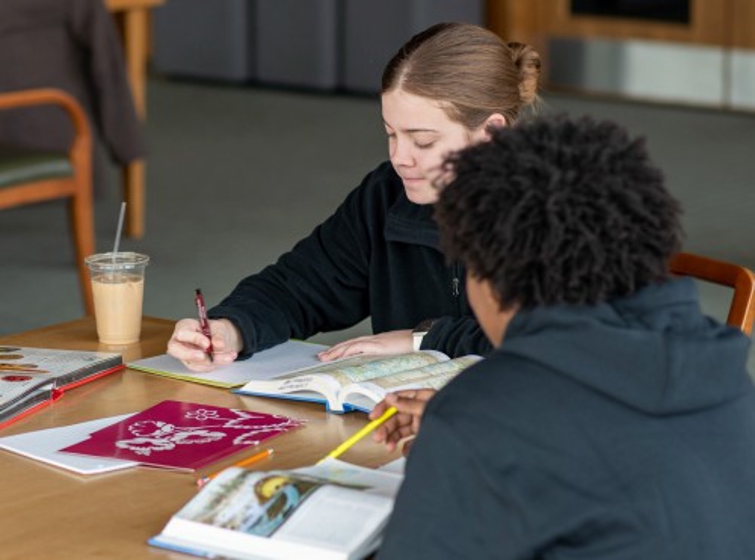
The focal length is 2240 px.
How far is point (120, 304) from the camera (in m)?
2.835
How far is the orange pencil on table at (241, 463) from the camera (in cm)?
239.4
